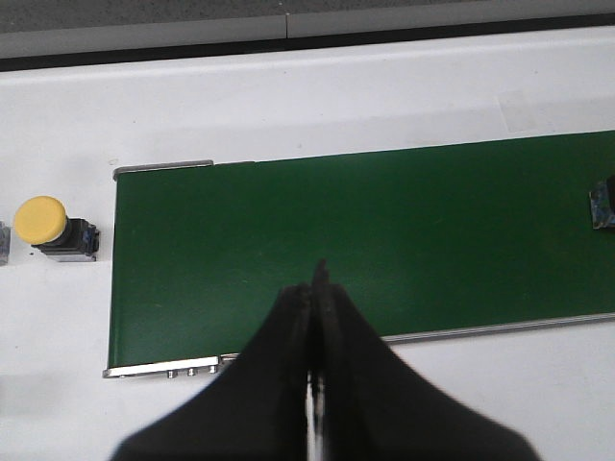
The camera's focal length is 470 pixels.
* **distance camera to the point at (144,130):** 46.8 cm
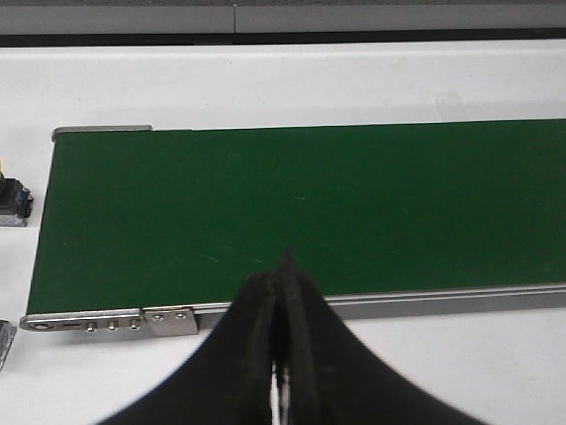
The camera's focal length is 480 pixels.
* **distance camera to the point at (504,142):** 42.2 cm
